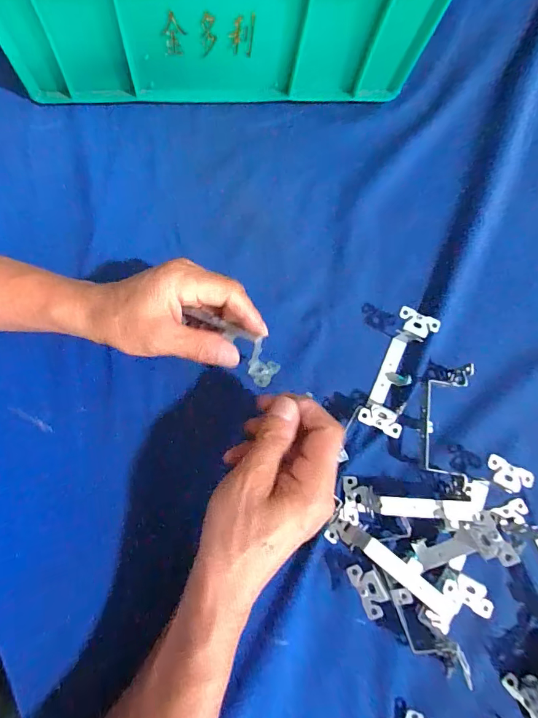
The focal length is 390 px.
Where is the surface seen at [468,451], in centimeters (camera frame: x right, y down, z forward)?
(15.7, 7.4, 34.8)

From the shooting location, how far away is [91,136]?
1.231 feet

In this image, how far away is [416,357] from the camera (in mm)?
362

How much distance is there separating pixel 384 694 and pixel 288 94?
52.5 cm

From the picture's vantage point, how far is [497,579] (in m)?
0.327

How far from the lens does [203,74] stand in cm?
36.2

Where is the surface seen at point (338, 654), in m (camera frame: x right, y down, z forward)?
(0.047, 0.217, 0.308)

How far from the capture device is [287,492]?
24.0cm

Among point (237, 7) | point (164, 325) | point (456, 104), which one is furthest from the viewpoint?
point (456, 104)

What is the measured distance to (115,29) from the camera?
30.9 cm

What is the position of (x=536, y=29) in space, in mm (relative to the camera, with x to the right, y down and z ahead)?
(289, -364, 455)

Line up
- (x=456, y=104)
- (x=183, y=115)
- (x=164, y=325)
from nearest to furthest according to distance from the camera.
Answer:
1. (x=164, y=325)
2. (x=183, y=115)
3. (x=456, y=104)

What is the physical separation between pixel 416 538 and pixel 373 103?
1.355 ft

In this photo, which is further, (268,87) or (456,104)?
(456,104)

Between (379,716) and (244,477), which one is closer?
(244,477)

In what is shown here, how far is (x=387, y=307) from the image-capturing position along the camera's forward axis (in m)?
0.368

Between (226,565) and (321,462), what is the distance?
83mm

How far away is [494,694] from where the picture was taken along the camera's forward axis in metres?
0.307

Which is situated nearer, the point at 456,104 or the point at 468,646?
the point at 468,646

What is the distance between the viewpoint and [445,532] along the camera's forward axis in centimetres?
31.1

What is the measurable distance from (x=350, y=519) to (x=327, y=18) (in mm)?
418

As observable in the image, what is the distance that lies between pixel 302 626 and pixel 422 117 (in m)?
0.480

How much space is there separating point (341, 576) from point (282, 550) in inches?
3.90
